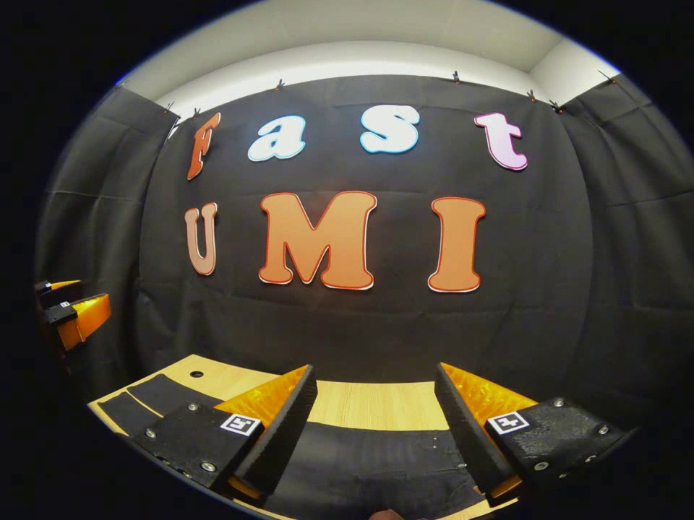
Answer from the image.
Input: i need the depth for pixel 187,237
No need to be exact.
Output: 28 in, roughly.
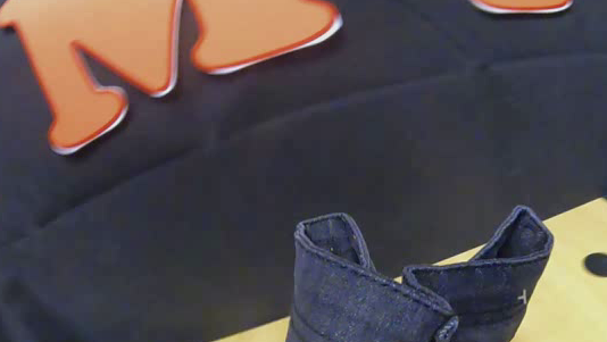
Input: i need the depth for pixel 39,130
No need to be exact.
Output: 15 in, roughly.
